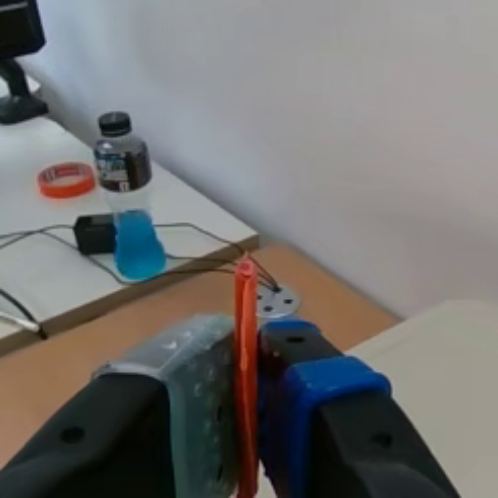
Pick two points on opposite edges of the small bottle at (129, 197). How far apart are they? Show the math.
Real size ~ 22.6 cm
Edges: (114, 112), (144, 277)
Size in the image = sqrt((144 - 114)**2 + (277 - 112)**2) = 168 px
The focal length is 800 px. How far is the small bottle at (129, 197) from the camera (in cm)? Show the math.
Depth = focal length * real size / size in the image = 800 * 22.6 / 168 = 107.6 cm
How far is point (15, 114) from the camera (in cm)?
151.9
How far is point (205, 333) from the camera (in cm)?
11.7
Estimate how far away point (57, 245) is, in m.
1.151
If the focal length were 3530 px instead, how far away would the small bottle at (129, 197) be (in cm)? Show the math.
Depth = focal length * real size / size in the image = 3530 * 22.6 / 168 = 474.9 cm
